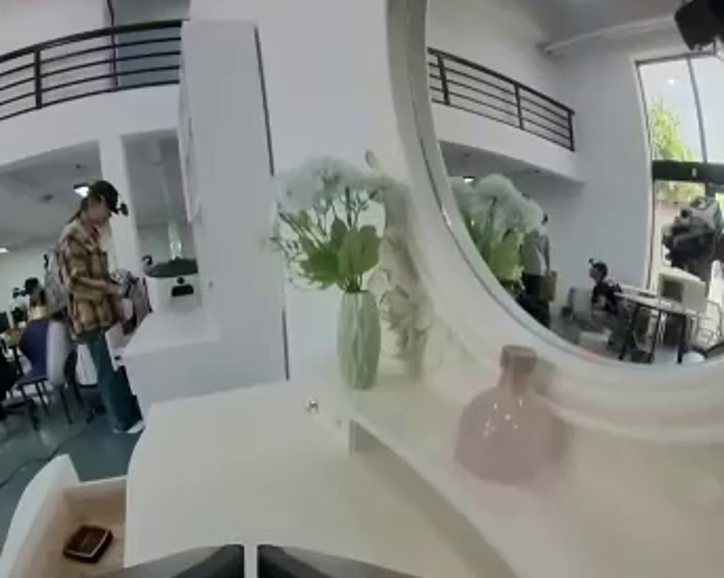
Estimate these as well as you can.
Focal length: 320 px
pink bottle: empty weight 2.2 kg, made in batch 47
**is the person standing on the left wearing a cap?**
yes, a dark cap

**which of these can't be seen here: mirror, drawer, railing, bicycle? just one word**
bicycle

**Please identify which of the spot at pixel x=537, y=471 and the spot at pixel x=198, y=305 is nearest the camera. Answer in a sentence.**
That would be the spot at pixel x=537, y=471.

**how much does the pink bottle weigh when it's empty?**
2.2 kg

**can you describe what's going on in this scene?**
a white vanity with a round-edged mirror holds a vase of pale flowers and a pinkish bottle, and a drawer sits open with a small dark item inside. behind it is a big white room with a black-railed balcony, where someone in a plaid shirt stands at a white counter. more people and a large window show up in the mirror.

**Checking: how far is the spot at pixel x=304, y=534 from the spot at pixel x=421, y=446? Answer in a sentence.**
It comes to 15.1 cm.

**Does the flower vase at x=358, y=335 lie beyond 25 cm of the camera? Return a boolean.**
true

